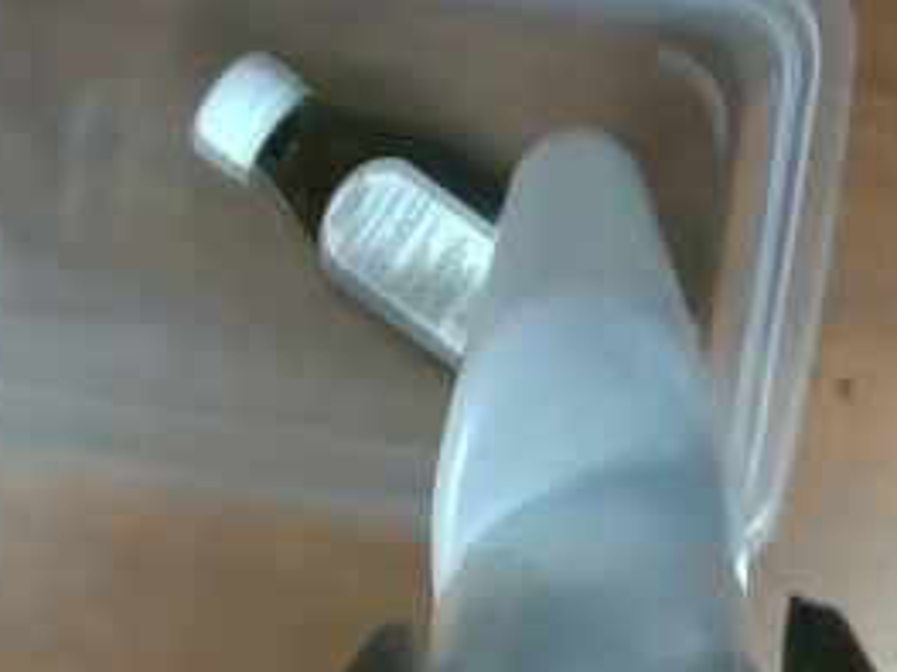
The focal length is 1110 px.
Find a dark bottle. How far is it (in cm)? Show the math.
Position in the image: (393, 202)
Edge pixels: (317, 249), (403, 130)
Span in the image = sqrt((403 - 317)**2 + (249 - 130)**2) = 147 px
Physical span ~ 4.1 cm
Depth = focal length * physical span / span in the image = 1110 * 4.1 / 147 = 31.0 cm
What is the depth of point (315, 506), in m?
0.356
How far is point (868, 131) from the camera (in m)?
0.321
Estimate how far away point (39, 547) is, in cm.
37.0
